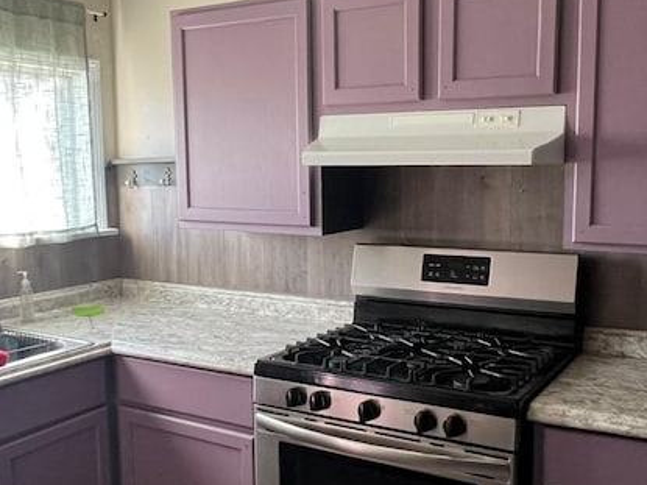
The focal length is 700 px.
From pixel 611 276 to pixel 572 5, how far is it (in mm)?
833

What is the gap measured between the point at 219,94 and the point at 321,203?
554mm

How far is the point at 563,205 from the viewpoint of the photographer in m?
2.17

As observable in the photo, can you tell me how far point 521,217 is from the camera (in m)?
2.30

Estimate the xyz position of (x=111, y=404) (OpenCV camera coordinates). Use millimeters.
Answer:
(-748, 574, 2499)

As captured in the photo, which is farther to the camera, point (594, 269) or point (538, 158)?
point (594, 269)

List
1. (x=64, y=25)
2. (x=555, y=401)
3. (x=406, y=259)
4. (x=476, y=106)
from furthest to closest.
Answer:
(x=64, y=25), (x=406, y=259), (x=476, y=106), (x=555, y=401)

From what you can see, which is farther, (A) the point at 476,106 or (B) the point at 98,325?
(B) the point at 98,325

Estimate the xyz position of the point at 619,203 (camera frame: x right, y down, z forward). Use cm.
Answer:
(80, -10, 187)

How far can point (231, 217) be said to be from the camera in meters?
2.53

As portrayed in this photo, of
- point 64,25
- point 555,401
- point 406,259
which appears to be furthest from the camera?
point 64,25

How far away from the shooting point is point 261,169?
2444 mm

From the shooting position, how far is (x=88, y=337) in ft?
8.31

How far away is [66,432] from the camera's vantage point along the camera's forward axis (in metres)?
2.34

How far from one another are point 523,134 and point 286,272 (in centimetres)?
121

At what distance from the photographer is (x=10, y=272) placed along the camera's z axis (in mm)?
2854

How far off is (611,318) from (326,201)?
99 cm

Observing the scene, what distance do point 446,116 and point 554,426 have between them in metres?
0.93

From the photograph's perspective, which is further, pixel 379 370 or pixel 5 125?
pixel 5 125

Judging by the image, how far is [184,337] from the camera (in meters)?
2.51

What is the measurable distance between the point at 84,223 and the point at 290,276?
98cm

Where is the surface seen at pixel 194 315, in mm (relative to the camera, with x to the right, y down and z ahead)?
(-526, 299, 2872)

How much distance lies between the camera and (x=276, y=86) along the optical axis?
2374 millimetres
